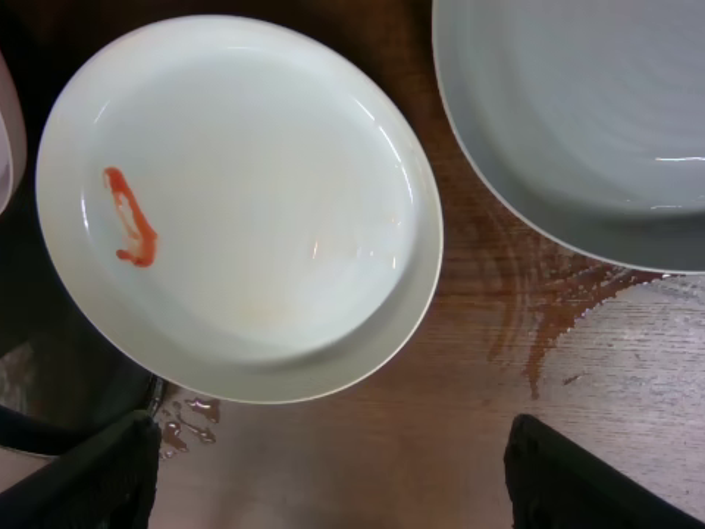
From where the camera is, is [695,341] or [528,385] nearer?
[695,341]

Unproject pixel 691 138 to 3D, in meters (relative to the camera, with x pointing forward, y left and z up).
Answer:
(0.183, -0.126, 0.047)

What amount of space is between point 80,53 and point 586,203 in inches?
9.68

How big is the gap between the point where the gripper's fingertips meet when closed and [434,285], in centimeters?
13.6

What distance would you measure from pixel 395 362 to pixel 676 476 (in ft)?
0.51

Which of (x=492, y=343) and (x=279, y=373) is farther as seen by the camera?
(x=279, y=373)

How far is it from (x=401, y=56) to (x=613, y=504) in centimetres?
17.6

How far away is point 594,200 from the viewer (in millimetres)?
200

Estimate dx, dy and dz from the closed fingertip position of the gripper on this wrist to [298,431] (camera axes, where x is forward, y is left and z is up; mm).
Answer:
(218, 31, -75)

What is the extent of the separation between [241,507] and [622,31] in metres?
0.39

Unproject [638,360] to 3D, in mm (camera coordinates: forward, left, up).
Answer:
(230, -135, -45)

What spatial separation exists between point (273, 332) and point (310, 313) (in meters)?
0.03

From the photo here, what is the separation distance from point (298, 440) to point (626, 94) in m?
0.27

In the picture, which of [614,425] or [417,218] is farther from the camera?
[614,425]

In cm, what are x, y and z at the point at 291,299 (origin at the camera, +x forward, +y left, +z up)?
(26.4, 3.4, -1.9)

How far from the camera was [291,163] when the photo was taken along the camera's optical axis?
226 millimetres

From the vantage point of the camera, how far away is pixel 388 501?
32.4 cm

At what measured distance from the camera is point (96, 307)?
0.850 feet

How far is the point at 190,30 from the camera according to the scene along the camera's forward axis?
0.19 meters

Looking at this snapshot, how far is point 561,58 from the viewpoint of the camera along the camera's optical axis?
180mm

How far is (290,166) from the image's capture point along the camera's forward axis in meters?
0.23

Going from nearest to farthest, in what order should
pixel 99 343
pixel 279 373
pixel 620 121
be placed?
pixel 620 121 < pixel 279 373 < pixel 99 343

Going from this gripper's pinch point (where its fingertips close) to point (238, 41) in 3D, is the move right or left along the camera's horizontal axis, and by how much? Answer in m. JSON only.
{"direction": "left", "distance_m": 0.042}

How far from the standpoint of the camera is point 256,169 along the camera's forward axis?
232 mm

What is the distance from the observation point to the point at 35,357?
35.0 centimetres

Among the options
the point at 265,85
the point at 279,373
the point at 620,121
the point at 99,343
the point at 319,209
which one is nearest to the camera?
the point at 620,121

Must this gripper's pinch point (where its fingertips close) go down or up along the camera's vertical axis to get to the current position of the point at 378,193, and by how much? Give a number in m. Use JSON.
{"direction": "up", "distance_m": 0.068}
